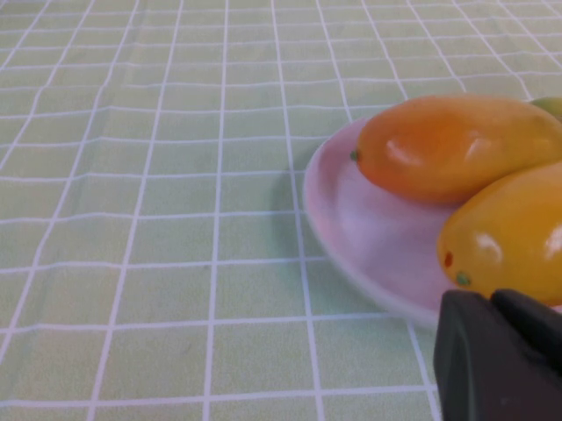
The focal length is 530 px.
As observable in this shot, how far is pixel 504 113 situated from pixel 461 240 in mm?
85

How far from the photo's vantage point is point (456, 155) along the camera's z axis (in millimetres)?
276

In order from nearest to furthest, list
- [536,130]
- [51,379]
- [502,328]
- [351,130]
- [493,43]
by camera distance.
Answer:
[502,328]
[51,379]
[536,130]
[351,130]
[493,43]

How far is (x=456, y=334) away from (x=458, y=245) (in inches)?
6.26

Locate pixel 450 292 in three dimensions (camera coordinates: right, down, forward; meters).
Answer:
(0.036, 0.016, 0.111)

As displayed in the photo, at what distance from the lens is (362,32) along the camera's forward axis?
494mm

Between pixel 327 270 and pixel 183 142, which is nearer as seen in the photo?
pixel 327 270

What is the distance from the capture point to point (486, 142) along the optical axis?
0.273m

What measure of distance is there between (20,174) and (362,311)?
23.8cm

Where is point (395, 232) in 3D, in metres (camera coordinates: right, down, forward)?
(0.065, 0.008, 0.294)

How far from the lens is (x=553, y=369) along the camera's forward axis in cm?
7.8

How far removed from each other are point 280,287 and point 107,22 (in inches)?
15.08

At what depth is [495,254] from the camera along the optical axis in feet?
0.746

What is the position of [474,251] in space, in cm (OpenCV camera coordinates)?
(8.6, 1.5, 23.4)

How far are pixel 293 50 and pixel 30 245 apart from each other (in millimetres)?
282

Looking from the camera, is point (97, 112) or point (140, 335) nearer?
point (140, 335)

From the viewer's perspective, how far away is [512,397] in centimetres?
6.8

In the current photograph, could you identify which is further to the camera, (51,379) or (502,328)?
(51,379)

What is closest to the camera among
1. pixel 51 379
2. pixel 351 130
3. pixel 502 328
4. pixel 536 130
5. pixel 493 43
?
pixel 502 328

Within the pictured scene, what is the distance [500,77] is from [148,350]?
13.42 inches

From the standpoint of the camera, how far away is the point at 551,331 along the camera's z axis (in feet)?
0.294

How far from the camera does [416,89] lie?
16.27 inches

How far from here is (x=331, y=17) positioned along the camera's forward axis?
1.705 feet
